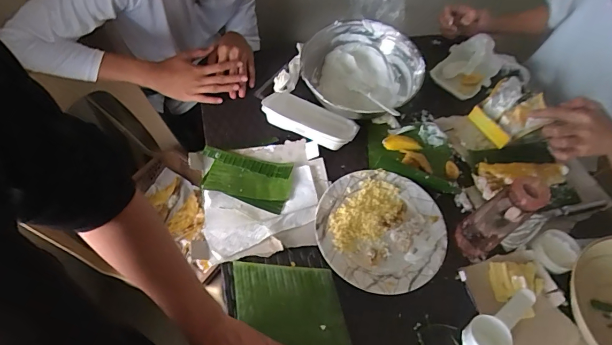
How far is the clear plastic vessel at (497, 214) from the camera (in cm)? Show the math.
Edges: (461, 251), (541, 180)
Physical size ≈ 16.3 cm
Apparent size = sqrt((541 - 461)^2 + (251 - 180)^2) = 107 px
Focal length ≈ 380 px
Distance from the camera = focal length * physical size / apparent size = 380 * 16.3 / 107 = 57.9 cm
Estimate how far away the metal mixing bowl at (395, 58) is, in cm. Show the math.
Edges: (300, 69), (425, 69)
Physical size ≈ 25.8 cm
Apparent size = 425 - 300 = 125 px
Distance from the camera = focal length * physical size / apparent size = 380 * 25.8 / 125 = 78.4 cm
